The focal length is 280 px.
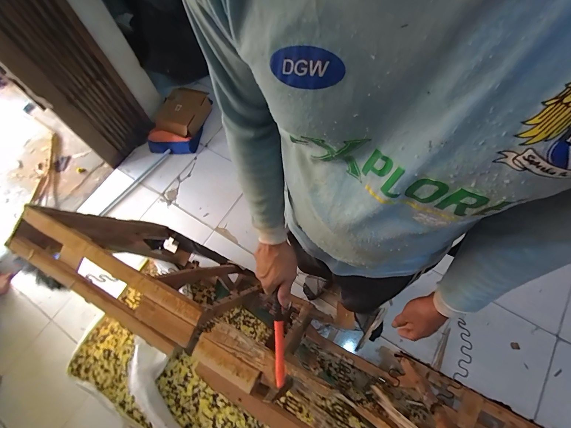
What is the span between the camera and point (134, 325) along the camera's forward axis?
2.082ft

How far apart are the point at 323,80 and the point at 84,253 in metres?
0.74

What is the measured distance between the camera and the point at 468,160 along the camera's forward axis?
199 millimetres

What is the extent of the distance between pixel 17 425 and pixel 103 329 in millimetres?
632

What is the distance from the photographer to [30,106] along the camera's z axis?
5.981ft

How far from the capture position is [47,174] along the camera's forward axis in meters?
1.61

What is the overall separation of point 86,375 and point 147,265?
0.45 m

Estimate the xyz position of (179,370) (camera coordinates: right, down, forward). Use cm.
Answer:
(-39.9, 58.8, 105.6)

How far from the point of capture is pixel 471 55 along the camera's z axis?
0.510 ft

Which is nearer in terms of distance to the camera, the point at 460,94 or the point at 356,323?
the point at 460,94

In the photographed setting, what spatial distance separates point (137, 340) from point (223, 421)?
437mm

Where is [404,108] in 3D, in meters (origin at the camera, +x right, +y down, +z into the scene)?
(0.086, -0.076, 0.202)

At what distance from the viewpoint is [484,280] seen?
1.331 feet

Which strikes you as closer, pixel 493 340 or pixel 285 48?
pixel 285 48

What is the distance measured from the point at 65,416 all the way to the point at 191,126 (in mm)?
1585

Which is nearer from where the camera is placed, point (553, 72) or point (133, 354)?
point (553, 72)

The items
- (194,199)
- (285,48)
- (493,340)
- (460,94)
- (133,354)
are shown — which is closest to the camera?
(460,94)

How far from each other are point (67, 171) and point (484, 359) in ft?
7.58

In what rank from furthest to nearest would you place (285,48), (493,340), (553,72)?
(493,340), (285,48), (553,72)

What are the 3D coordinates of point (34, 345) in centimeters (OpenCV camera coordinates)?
(-115.4, 60.6, 128.8)

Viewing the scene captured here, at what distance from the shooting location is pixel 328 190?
32.4 cm

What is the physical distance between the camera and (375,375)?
103.2cm

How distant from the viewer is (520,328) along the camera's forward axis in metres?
1.19
